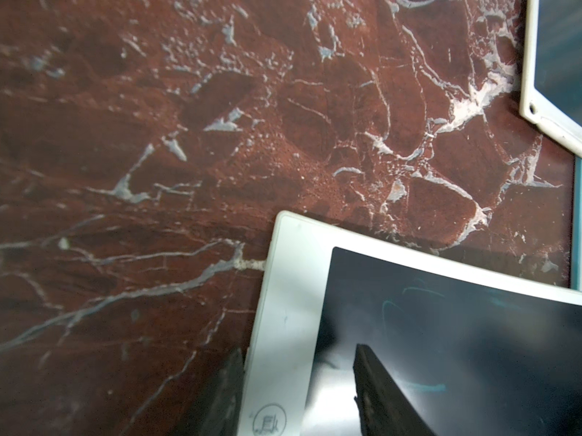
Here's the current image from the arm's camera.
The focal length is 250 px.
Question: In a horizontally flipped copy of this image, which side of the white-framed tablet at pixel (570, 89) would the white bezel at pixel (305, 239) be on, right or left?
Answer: Right.

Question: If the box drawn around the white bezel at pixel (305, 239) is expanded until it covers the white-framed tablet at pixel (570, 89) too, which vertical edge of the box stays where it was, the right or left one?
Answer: Left.

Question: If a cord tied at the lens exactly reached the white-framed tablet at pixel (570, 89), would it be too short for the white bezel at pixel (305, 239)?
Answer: No.

